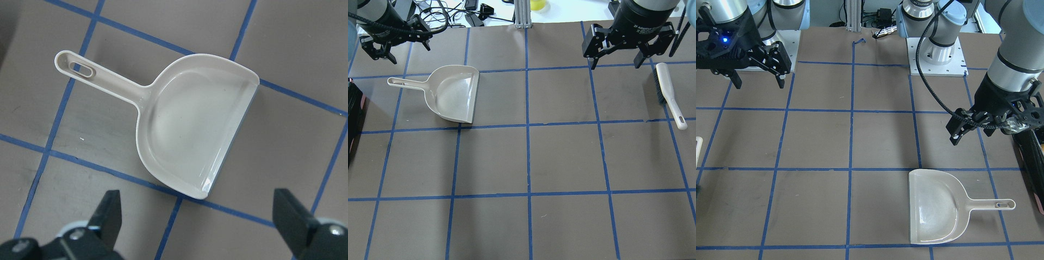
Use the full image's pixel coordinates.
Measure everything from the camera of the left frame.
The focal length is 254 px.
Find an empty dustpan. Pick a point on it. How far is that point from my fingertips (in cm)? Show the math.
Where the fingertips would meet: at (196, 190), depth ≈ 15.9 cm
Empty dustpan: at (196, 130), depth ≈ 43.6 cm
Ahead = object depth − fingertip depth = 43.6 − 15.9 = 27.7 cm
Right of the fingertips ≈ 1.9 cm
Down from the fingertips ≈ -3.6 cm
Total distance = √(ahead² + right² + down²) = √(27.7² + 1.9² + (-3.6)²) = 28.0 cm
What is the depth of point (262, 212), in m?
0.456
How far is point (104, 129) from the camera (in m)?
0.429
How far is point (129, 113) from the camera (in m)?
0.431
